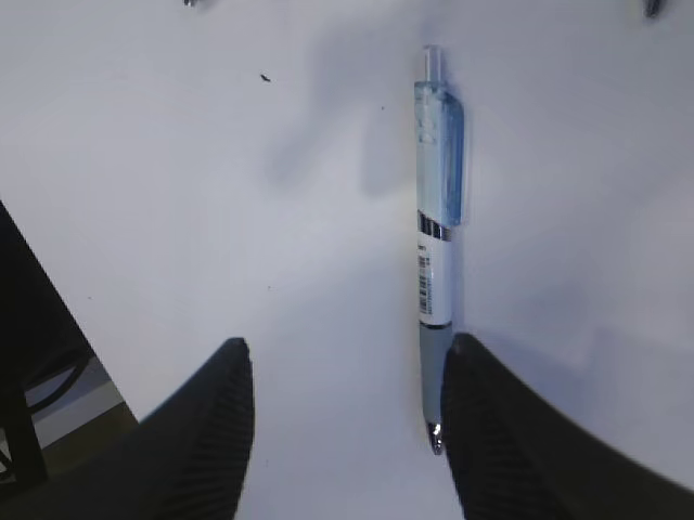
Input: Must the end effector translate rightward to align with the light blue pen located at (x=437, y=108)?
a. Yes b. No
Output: a. Yes
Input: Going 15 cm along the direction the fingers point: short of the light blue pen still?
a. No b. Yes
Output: a. No
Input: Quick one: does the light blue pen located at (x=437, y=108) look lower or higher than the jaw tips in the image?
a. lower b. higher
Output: b. higher
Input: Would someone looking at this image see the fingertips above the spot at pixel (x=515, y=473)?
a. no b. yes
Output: b. yes
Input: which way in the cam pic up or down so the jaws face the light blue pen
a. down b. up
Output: b. up
